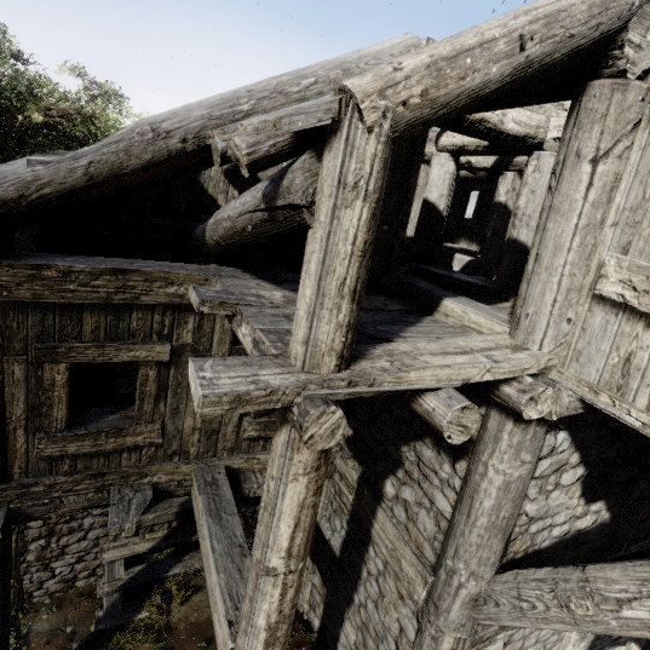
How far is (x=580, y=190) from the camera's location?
3.02 m

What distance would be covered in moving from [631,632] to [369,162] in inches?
147

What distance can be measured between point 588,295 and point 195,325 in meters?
3.96

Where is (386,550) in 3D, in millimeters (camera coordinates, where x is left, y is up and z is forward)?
(-768, -2849, 5177)

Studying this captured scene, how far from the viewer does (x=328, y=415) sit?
2.34 m

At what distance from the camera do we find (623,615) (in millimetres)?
2998

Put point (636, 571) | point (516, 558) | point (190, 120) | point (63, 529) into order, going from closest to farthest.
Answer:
point (636, 571)
point (190, 120)
point (516, 558)
point (63, 529)

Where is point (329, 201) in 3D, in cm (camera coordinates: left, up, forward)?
(-2, 72, 219)

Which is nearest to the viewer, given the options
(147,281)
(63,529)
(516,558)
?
(147,281)

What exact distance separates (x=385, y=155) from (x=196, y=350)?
352cm

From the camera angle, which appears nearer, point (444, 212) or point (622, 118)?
point (622, 118)

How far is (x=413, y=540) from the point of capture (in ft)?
16.0

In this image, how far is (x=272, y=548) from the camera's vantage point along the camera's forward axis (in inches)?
117

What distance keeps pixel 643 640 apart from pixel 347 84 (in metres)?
10.1

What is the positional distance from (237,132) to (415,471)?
419cm

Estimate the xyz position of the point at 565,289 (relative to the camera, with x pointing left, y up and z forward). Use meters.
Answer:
(-1.94, 0.30, 3.23)

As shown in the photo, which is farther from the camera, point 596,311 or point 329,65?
point 329,65

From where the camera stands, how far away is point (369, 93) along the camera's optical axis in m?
1.96

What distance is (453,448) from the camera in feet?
14.2

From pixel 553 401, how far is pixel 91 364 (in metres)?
7.81

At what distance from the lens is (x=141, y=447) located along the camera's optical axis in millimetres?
4990

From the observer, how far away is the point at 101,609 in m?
7.27

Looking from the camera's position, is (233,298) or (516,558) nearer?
(233,298)
